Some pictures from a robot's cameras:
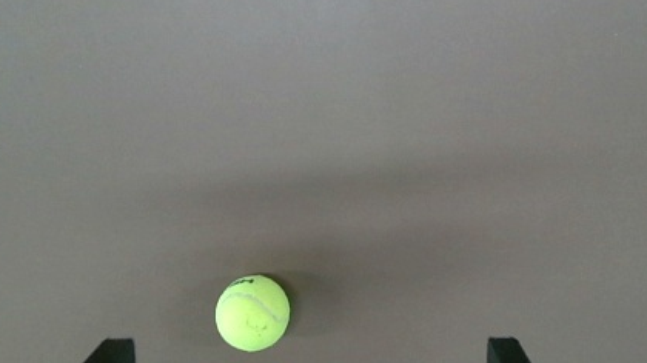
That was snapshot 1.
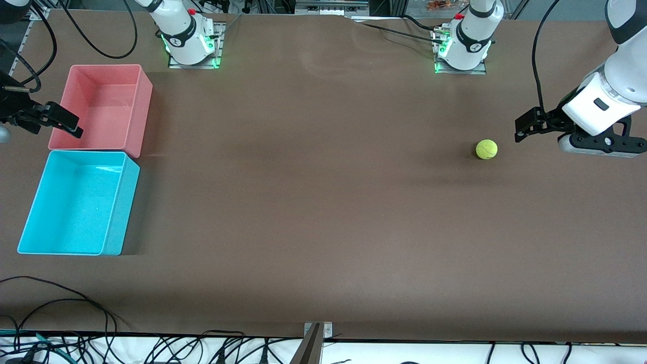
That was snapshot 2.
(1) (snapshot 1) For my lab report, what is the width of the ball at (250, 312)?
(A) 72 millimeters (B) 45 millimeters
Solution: (A) 72 millimeters
